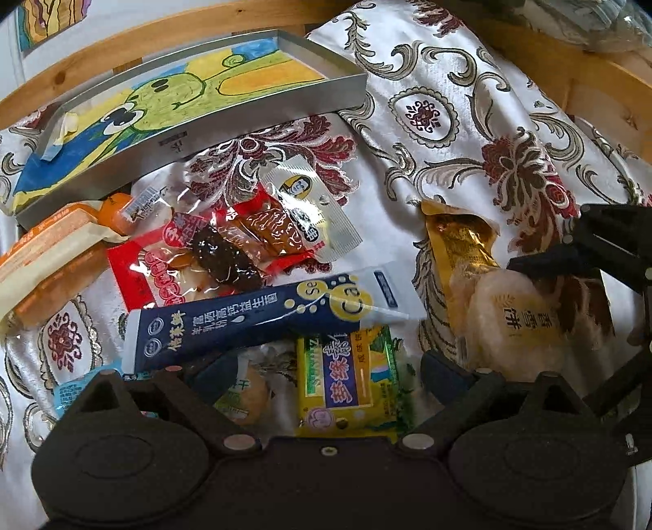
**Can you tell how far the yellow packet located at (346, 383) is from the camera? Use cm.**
Its depth is about 14.4 centimetres.

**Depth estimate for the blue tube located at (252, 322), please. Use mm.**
Roughly 152 millimetres.

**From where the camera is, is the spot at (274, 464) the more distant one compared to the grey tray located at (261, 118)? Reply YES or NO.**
NO

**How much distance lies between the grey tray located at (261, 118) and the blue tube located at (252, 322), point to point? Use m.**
The distance is about 0.173 metres.

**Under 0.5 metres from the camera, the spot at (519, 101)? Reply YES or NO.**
YES

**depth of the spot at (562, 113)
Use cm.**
That's 22.1 centimetres.

